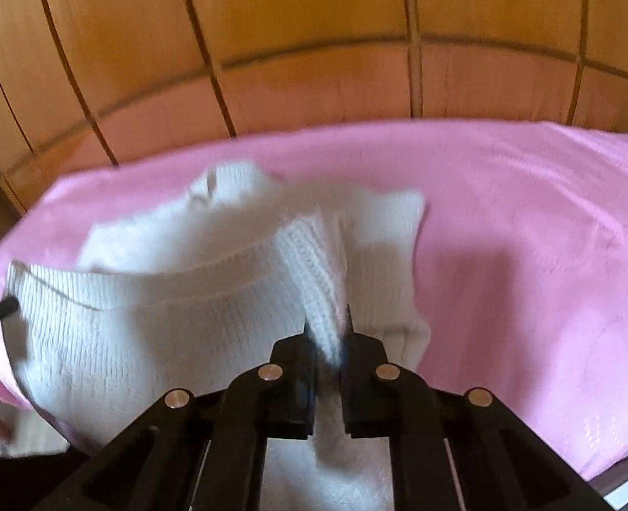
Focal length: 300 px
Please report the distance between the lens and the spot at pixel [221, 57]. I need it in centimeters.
48.4 centimeters
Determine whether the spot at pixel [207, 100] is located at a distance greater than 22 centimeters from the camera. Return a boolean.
true
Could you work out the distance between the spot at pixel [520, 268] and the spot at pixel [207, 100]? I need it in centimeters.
63.6 centimeters
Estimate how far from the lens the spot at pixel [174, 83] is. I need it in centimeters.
51.8 centimeters
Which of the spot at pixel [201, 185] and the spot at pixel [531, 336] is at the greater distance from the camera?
the spot at pixel [201, 185]
